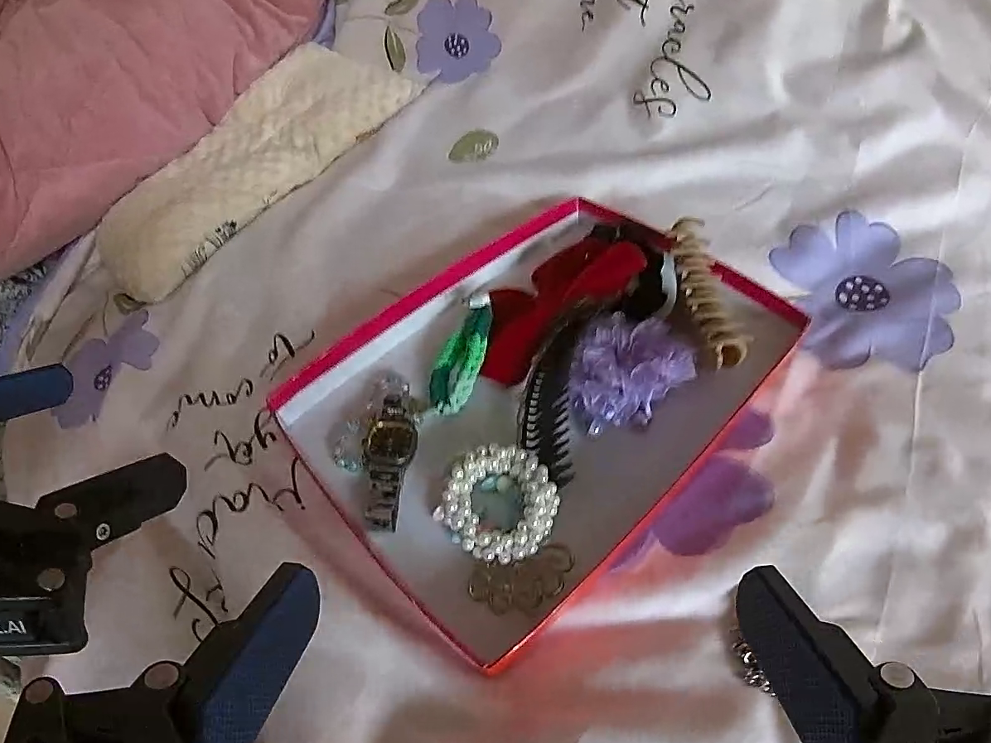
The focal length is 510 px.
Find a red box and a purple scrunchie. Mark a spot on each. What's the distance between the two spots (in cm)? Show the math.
Red box: pixel (606, 512), depth: about 25.3 cm
Purple scrunchie: pixel (626, 366), depth: about 27.6 cm
Offset across the image: about 7.7 cm
Depth offset = 27.6 - 25.3 = 2.3 cm
Straight-line distance = sqrt(offset across the image^2 + depth offset^2) = sqrt(7.7^2 + 2.3^2) = 8.0 cm
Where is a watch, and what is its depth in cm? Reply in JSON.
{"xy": [390, 441], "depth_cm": 28.1}
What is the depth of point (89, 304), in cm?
44.4
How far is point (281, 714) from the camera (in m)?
0.177
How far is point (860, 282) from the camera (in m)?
0.327
